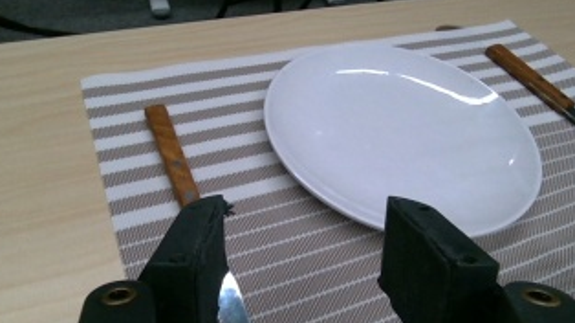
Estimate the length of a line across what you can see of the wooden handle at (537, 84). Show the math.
True size ≈ 9.5 cm
Edges: (489, 46), (567, 107)
Size in pixels = √((567 − 489)² + (107 − 46)²) = 99 px
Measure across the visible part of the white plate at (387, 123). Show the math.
True size ≈ 19.6 cm
Edges: (268, 97), (539, 188)
Size in pixels = √((539 − 268)² + (188 − 97)²) = 286 px
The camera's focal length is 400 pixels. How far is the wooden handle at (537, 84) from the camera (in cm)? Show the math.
Depth = focal length × true size / size in pixels = 400 × 9.5 / 99 = 38.4 cm
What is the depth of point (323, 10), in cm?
41.7
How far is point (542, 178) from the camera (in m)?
0.295
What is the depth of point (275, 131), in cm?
27.1
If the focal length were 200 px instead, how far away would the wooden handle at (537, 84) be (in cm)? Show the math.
Depth = focal length × true size / size in pixels = 200 × 9.5 / 99 = 19.2 cm
